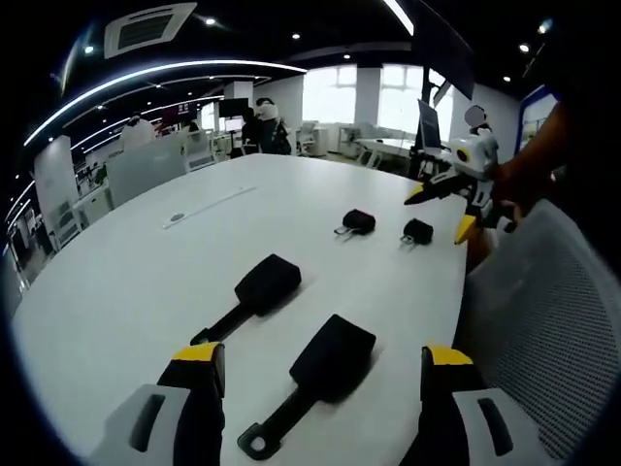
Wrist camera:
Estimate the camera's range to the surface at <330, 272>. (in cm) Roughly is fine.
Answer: 28 centimetres
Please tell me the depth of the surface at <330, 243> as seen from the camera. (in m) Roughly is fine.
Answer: 0.34 metres
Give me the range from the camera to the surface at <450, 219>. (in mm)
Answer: 431 millimetres
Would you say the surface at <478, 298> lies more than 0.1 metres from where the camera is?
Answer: yes
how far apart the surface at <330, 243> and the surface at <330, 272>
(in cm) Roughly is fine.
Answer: 7 centimetres
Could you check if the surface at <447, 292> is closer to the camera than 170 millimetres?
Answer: no
